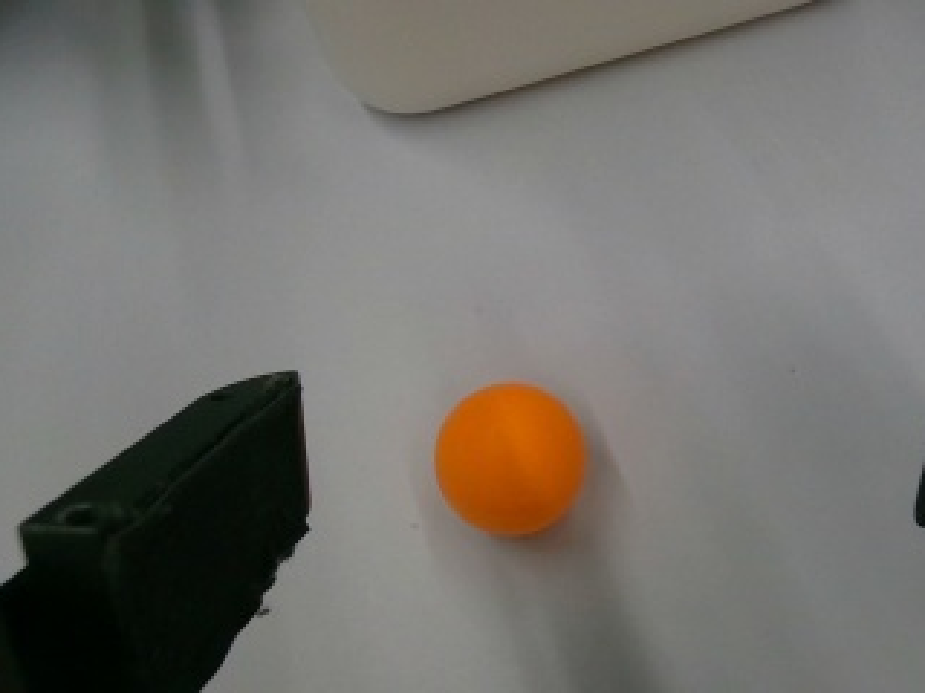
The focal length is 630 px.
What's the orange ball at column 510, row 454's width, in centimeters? 3.7 cm.
